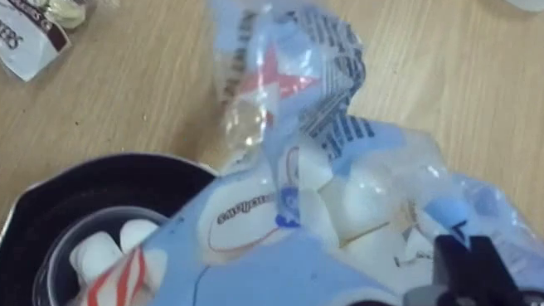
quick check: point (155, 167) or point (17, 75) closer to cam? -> point (155, 167)
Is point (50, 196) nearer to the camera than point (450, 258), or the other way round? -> point (450, 258)
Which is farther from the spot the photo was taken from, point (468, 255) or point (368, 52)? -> point (368, 52)
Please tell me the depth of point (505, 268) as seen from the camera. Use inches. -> 5 in
